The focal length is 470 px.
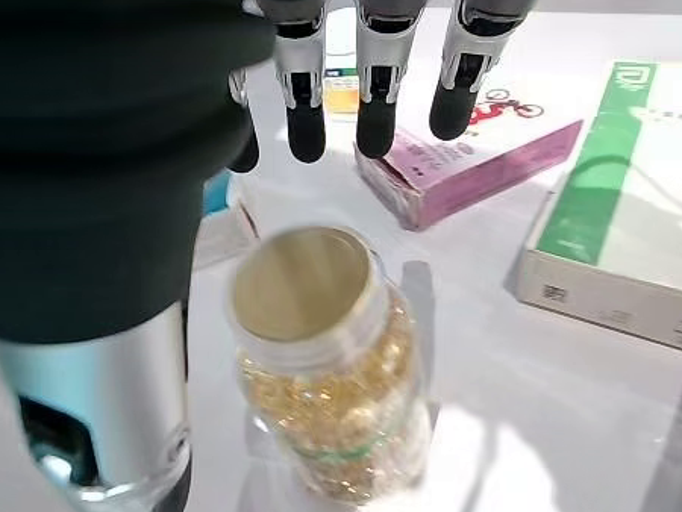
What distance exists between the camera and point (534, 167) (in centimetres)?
27.5

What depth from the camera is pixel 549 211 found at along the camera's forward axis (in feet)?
0.701

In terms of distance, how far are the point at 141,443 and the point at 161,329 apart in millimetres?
18

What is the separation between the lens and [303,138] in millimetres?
154

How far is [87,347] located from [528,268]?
19.0cm

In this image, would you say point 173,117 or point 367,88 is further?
point 367,88

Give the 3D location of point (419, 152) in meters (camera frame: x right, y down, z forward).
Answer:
(0.046, -0.061, 0.272)

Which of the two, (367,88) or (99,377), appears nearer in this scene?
(99,377)

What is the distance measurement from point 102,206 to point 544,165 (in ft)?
0.901

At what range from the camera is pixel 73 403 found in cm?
6.4

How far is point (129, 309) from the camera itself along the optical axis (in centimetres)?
6.2

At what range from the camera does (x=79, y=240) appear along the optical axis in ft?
0.177

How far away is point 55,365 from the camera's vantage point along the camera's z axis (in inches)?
2.42

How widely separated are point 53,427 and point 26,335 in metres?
0.015

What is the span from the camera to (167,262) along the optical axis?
0.063m

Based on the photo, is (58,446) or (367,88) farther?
(367,88)

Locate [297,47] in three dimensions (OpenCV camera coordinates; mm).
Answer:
(-12, -56, 126)

